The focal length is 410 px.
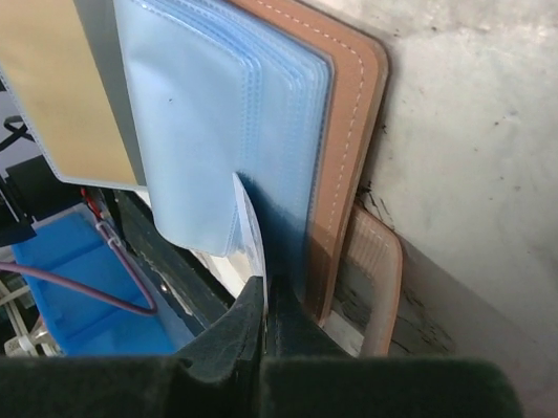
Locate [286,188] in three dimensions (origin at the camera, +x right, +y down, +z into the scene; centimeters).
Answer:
(0.2, -0.6, 11.2)

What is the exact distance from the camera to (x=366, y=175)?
0.319ft

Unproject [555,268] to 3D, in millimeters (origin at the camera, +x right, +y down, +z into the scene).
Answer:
(48, 10, 69)

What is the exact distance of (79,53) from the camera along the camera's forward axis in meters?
0.137

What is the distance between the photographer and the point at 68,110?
0.154 metres

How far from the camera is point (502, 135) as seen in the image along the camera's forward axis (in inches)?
2.62

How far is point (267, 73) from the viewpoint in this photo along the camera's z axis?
0.097 meters

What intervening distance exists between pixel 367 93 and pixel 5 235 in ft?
1.418

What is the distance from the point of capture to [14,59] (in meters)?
0.139

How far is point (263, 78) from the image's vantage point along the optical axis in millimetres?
99

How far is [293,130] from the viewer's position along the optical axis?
0.098 m

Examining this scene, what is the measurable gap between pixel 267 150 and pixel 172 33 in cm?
3.8

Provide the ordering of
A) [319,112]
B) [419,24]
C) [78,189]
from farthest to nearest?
[78,189]
[319,112]
[419,24]

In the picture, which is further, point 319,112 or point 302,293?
point 302,293

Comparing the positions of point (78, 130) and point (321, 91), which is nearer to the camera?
point (321, 91)

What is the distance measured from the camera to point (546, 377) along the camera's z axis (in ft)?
0.265

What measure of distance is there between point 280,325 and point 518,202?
55 millimetres

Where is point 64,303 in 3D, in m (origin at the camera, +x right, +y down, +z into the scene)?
(-0.265, 0.117, 0.507)

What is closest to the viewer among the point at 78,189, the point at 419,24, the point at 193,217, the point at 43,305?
the point at 419,24

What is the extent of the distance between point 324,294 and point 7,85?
0.428 ft

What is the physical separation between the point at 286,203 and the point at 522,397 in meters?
0.073

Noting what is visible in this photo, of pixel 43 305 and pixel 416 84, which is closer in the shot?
pixel 416 84

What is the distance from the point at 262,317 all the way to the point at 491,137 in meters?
0.064
